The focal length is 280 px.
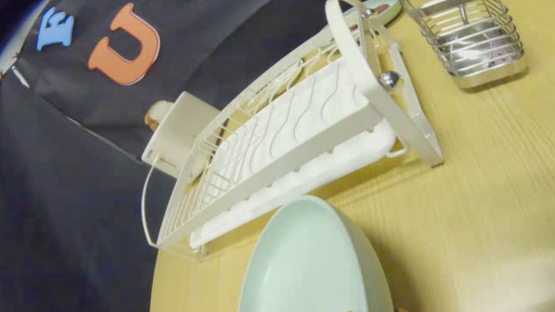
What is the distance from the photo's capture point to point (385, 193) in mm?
203

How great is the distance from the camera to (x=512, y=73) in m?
0.156

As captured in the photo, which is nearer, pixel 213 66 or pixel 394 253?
pixel 394 253

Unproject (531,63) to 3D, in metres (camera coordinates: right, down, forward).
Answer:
(0.200, -0.110, 0.154)

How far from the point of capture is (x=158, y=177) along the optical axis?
1.080 meters

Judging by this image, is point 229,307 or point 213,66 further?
point 213,66

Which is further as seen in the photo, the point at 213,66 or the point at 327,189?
the point at 213,66

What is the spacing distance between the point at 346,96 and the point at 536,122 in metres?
0.224

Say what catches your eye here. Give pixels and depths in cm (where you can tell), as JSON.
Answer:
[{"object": "dish rack", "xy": [284, 136], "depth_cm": 39.5}, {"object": "basket", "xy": [466, 32]}, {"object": "plate", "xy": [306, 284]}]

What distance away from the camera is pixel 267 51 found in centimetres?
78.1

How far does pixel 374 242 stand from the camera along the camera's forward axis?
0.599ft

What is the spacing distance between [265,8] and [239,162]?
1.714 feet

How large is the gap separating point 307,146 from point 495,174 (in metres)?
0.128

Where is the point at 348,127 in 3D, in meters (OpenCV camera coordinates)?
(0.043, -0.021, 0.169)

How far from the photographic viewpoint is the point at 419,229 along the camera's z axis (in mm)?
159

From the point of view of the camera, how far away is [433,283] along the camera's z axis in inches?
5.04

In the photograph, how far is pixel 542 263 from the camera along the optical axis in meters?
0.083

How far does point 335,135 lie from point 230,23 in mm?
723
